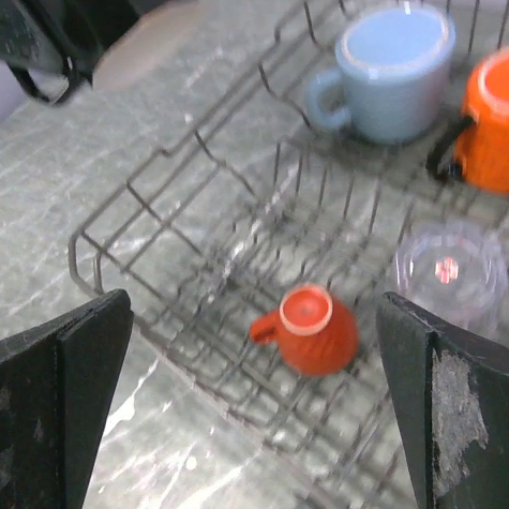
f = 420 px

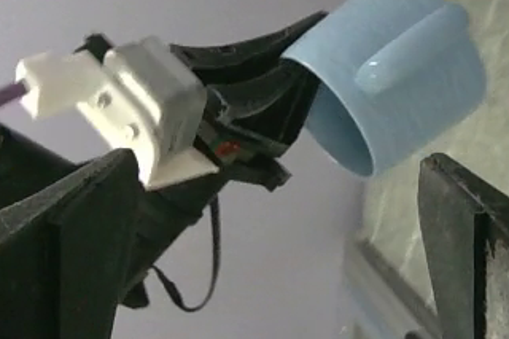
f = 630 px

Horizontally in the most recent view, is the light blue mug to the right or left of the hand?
right
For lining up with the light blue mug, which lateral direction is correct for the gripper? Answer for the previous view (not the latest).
right
